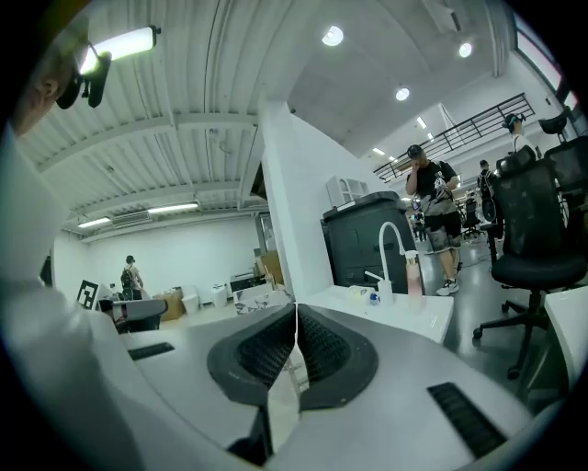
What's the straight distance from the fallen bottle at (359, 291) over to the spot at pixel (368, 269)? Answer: 0.23m
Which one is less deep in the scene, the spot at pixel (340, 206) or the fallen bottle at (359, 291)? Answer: the fallen bottle at (359, 291)
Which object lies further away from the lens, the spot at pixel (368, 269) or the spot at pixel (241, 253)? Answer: the spot at pixel (241, 253)
